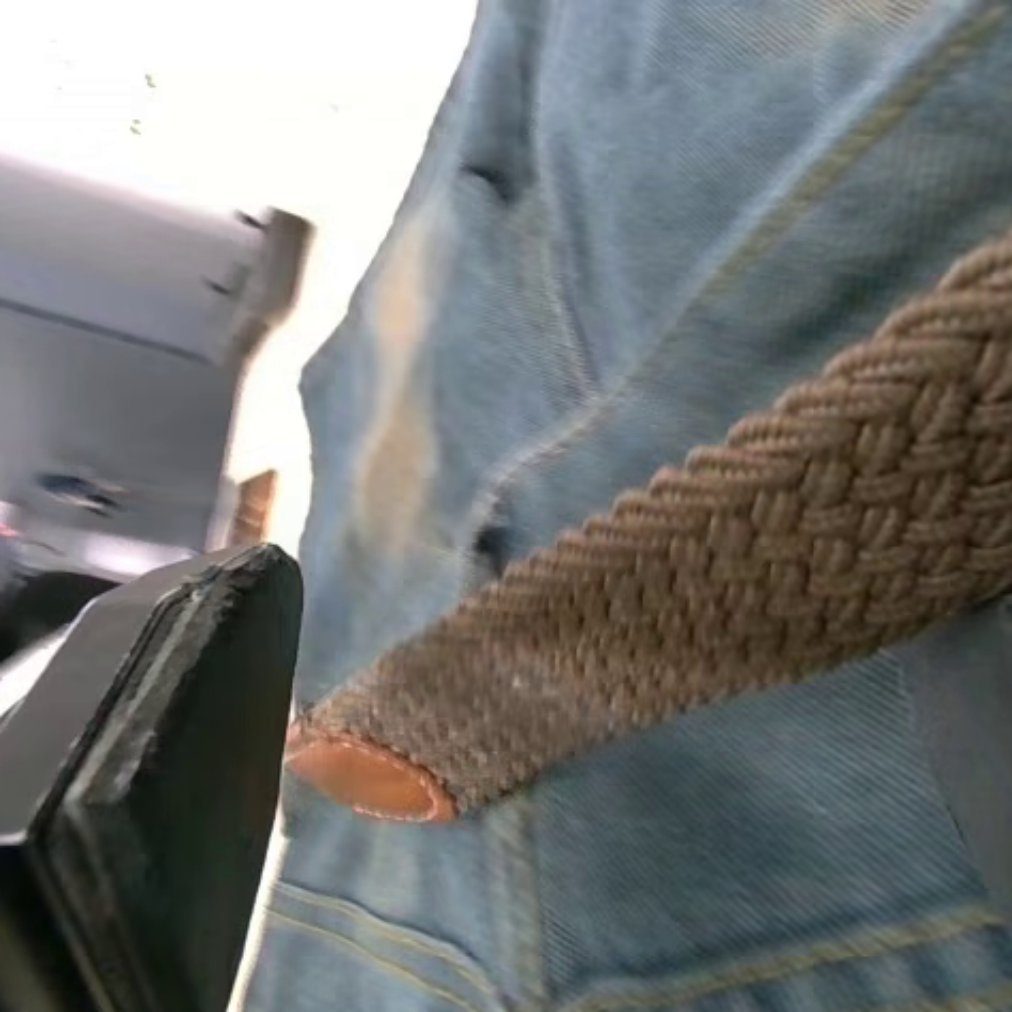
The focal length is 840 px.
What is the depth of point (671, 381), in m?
0.16
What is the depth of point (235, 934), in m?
0.07
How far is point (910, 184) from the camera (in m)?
0.12
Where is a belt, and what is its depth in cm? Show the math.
Pixel: (818, 558)
Edge pixels: (754, 415), (906, 634)
Apparent span = √((906 - 754)² + (634 - 415)²) = 267 px
Real span ≈ 2.7 cm
Distance = focal length × real span / apparent span = 840 × 2.7 / 267 = 8.5 cm
